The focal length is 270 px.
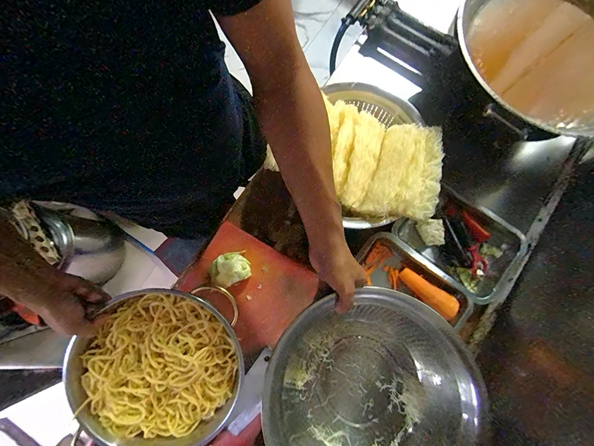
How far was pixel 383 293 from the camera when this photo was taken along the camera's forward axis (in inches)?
17.44

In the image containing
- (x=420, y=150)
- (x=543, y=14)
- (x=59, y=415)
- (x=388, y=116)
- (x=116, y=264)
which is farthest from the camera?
(x=59, y=415)

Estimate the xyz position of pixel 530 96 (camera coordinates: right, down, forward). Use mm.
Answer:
(742, -402, 861)

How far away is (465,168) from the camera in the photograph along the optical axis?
2.653 ft

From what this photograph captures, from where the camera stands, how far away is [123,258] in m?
1.498

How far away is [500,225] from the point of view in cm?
62.3

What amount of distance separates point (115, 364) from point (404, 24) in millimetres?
986

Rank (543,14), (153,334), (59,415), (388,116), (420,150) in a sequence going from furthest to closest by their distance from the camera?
1. (59,415)
2. (543,14)
3. (388,116)
4. (420,150)
5. (153,334)

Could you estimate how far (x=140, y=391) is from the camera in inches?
18.65

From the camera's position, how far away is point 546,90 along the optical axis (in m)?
0.807

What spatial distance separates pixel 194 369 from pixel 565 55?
115.7 centimetres

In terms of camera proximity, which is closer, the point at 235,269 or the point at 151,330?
the point at 151,330

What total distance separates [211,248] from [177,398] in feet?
0.967

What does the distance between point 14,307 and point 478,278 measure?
202.9cm

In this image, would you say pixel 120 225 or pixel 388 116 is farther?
pixel 120 225

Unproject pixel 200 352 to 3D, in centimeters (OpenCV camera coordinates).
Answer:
(-17.4, 23.4, 48.7)

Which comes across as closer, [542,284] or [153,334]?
[153,334]

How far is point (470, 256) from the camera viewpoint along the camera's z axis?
23.53 inches

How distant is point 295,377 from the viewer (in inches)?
19.33

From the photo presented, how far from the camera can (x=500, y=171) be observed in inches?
29.11

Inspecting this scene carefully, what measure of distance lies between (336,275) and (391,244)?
0.872 feet

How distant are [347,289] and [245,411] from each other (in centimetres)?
39.9

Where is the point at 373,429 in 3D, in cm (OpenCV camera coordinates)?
(13.4, 35.8, 47.1)
